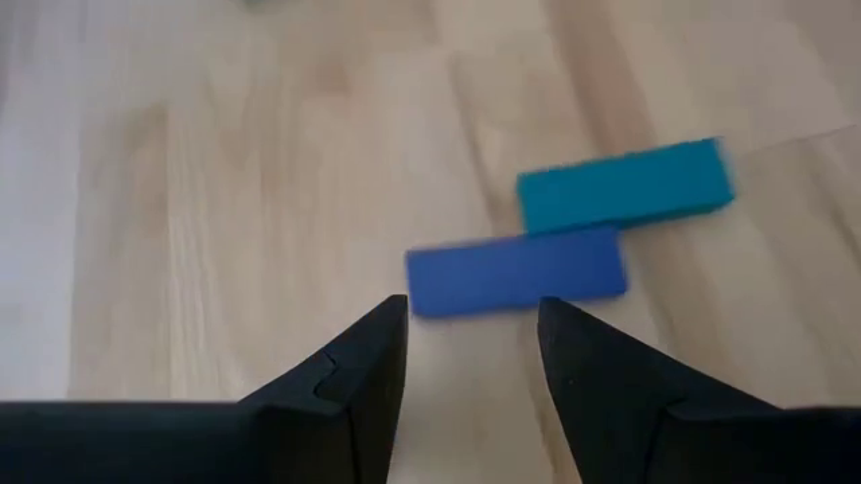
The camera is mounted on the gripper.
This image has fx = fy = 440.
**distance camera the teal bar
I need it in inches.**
5.9 in

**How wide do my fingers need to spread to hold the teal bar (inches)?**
1.0 in

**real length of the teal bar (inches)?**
2.7 in

